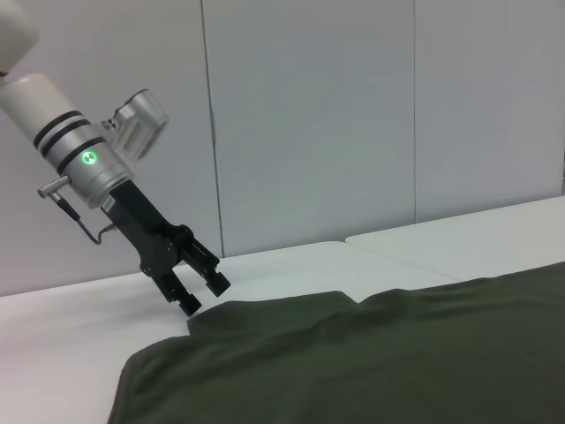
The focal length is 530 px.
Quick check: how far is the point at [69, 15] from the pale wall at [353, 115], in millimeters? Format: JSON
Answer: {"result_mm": 459}
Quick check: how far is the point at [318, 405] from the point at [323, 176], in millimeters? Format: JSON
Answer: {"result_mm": 565}
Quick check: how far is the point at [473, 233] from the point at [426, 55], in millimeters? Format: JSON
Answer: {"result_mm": 329}
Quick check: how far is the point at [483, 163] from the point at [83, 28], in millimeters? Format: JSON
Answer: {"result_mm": 767}
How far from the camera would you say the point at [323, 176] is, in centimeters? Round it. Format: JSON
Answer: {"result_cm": 91}
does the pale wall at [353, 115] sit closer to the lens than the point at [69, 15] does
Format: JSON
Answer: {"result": false}
